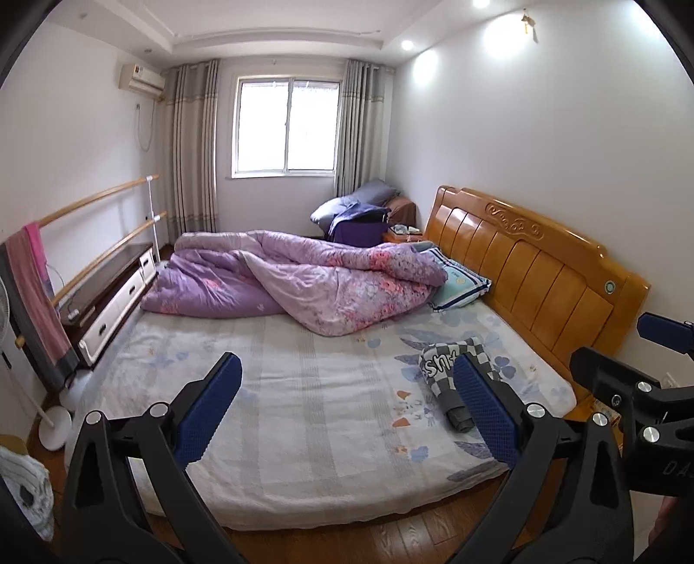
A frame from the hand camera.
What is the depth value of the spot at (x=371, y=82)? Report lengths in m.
Looks like 2.851 meters.
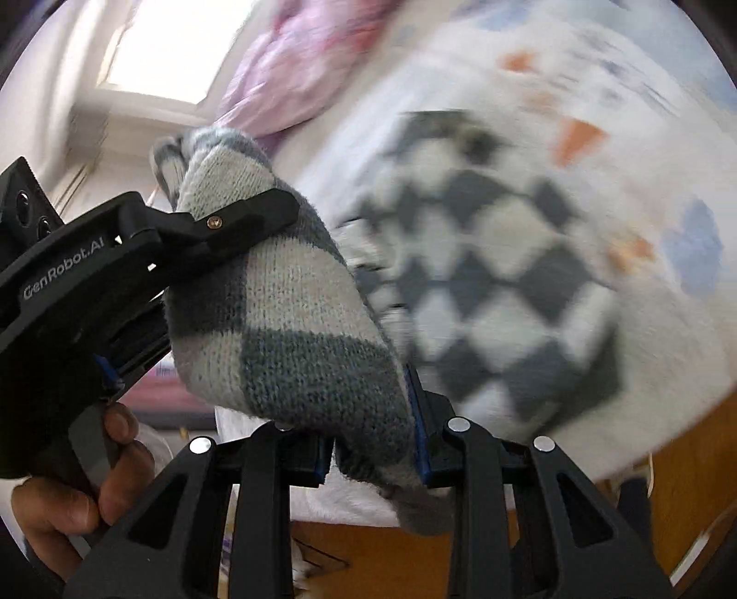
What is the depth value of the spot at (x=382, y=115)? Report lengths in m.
Looks like 0.374 meters.
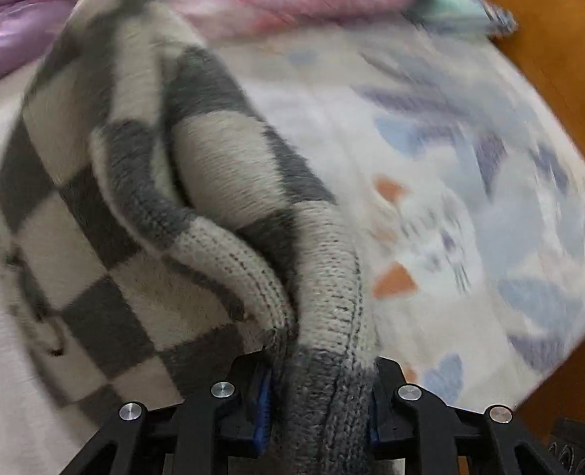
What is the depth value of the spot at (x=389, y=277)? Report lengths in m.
Looks like 0.357 meters.
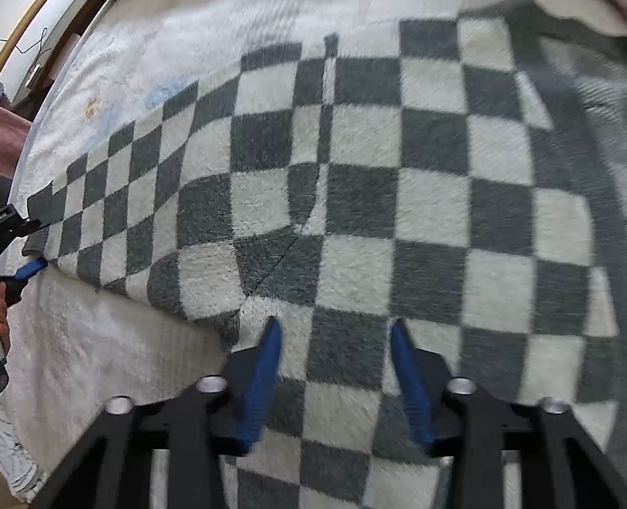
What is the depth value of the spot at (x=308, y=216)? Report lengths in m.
Looks like 0.221 meters.
